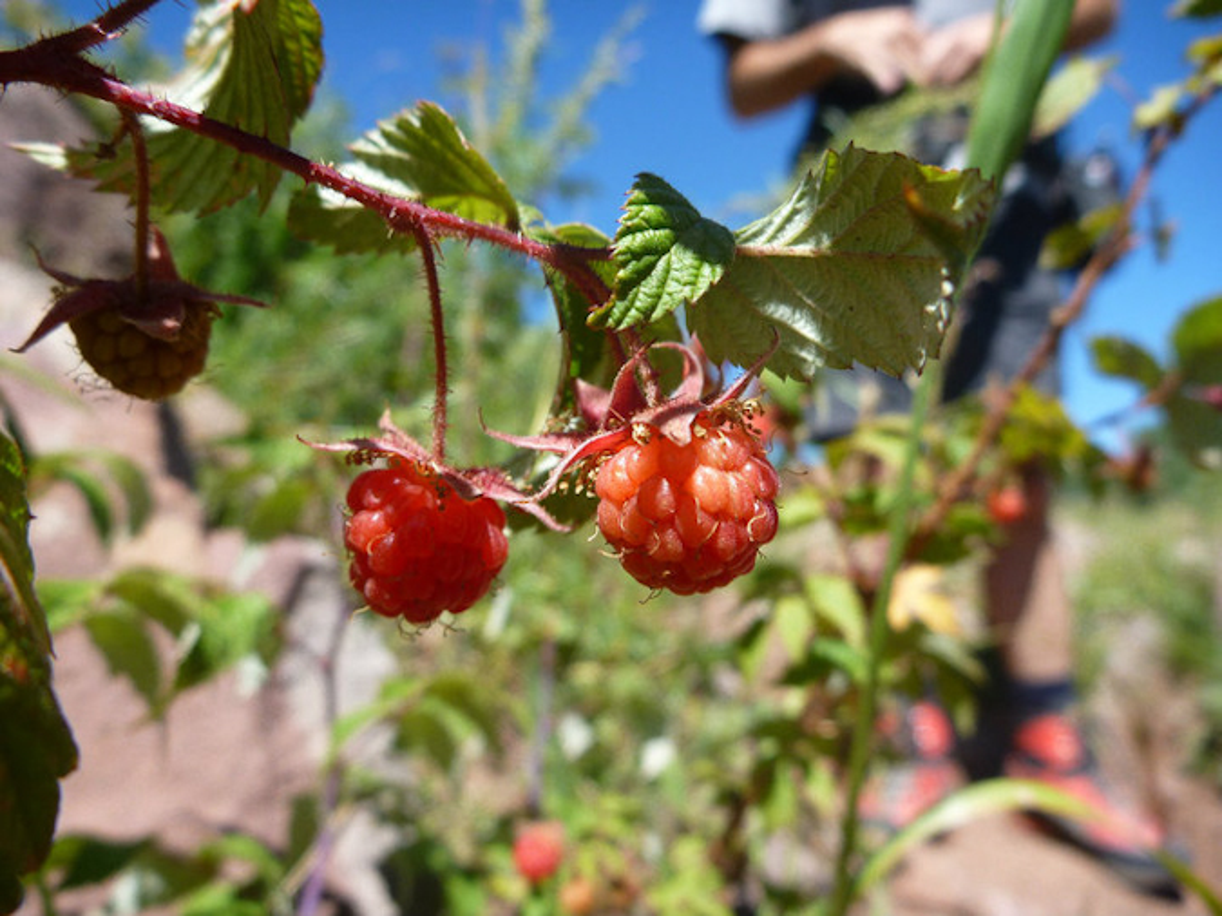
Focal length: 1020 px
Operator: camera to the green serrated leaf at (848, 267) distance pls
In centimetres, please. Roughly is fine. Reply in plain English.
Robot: Measured from the camera, the green serrated leaf at (848, 267) is 8cm away.
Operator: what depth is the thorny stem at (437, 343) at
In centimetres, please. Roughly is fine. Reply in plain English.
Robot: Seen from the camera, the thorny stem at (437, 343) lies at a depth of 8cm.
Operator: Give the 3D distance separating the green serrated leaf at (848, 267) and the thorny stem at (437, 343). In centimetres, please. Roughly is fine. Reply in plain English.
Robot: The segment joining the green serrated leaf at (848, 267) and the thorny stem at (437, 343) has a length of 3cm.
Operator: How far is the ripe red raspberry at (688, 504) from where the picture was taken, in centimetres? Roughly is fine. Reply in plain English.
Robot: The depth of the ripe red raspberry at (688, 504) is 8cm.
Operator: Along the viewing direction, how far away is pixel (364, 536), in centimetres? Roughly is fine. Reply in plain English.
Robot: Pixel (364, 536) lies at roughly 8cm from the camera.
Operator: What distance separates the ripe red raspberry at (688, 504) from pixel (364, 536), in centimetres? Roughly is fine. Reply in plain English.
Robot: Pixel (364, 536) lies at a distance from the ripe red raspberry at (688, 504) of about 3cm.
